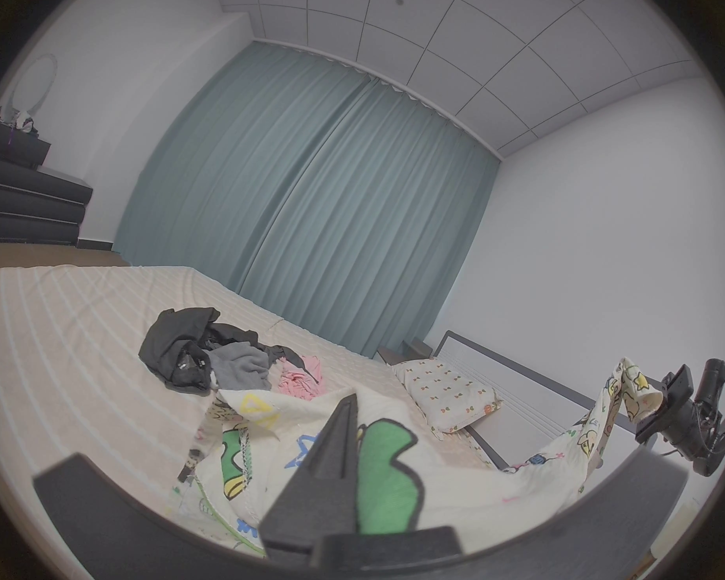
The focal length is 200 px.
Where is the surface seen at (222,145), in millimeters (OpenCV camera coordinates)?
(-1262, -1321, 1370)

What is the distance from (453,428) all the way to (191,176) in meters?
2.651

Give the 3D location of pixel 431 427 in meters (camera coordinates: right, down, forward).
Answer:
(0.317, 0.626, 0.793)

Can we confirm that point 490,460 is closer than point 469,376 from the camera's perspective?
Yes

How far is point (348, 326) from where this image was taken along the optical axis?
1729 millimetres

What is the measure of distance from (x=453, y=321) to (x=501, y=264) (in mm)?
587

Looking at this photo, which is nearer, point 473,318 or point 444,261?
point 473,318

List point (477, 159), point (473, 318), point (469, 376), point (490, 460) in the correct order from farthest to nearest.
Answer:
point (477, 159) > point (473, 318) > point (469, 376) > point (490, 460)

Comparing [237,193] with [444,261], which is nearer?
[237,193]

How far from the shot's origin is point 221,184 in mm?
1415

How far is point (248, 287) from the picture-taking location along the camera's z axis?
154.1cm

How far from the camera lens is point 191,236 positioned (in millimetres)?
1408

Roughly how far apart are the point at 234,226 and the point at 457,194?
2066mm

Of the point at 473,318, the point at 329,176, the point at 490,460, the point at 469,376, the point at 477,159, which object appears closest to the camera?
the point at 490,460

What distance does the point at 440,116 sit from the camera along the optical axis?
1699 millimetres

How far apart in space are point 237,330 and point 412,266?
4.924 feet

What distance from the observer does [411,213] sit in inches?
68.14

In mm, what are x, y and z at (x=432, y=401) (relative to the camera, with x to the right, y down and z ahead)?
(359, 562, 922)

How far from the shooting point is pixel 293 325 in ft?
4.232

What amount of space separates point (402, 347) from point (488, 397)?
1039mm

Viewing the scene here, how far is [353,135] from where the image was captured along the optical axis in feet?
5.165

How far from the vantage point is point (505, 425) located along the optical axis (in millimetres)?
738

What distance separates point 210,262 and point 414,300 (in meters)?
1.828
